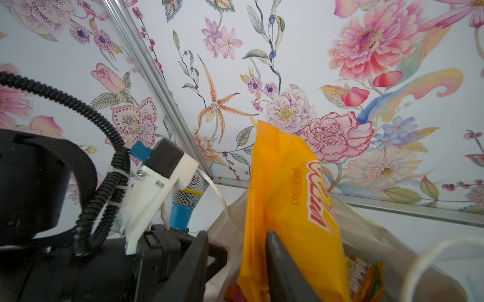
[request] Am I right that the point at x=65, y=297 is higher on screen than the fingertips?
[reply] No.
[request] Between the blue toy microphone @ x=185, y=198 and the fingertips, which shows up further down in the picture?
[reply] In the picture, the fingertips appear further down.
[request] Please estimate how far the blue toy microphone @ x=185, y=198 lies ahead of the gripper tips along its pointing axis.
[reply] Looking down the gripper's axis, the fingertips are behind the blue toy microphone @ x=185, y=198 by 143 mm.
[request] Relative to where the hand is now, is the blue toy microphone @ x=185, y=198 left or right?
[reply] Horizontally, the blue toy microphone @ x=185, y=198 is offset from the gripper to the left.
